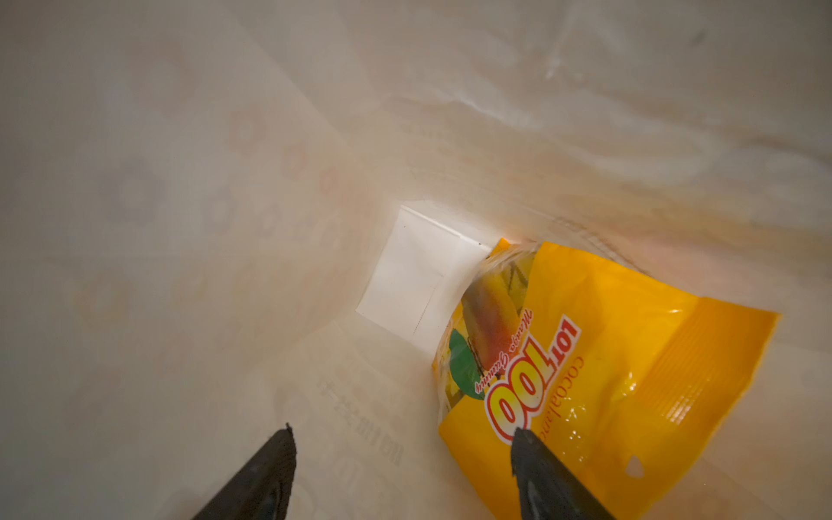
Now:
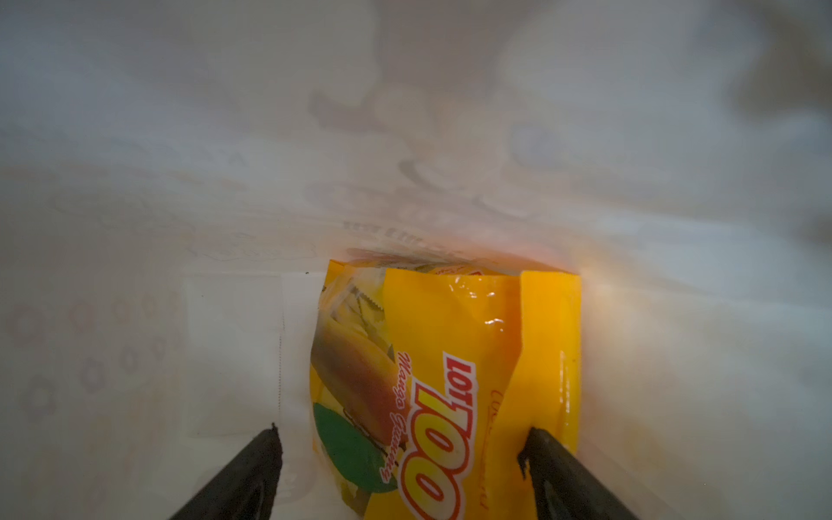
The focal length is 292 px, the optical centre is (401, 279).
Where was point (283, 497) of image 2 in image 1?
[413, 451]
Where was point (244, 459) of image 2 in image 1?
on the gripper
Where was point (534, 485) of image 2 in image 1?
on the gripper
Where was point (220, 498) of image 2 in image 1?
on the gripper
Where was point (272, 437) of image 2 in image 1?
on the gripper
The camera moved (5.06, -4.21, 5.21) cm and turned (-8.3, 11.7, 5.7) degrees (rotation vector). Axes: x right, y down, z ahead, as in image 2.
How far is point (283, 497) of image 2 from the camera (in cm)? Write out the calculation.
Same point in image 1: (413, 451)
Lens distortion: small, but non-square pixels can throw off triangulation
Depth ≈ 19.6 cm
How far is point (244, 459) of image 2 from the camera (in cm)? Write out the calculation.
Same point in image 1: it moves with the camera, so can't triangulate
Depth ≈ 7.9 cm
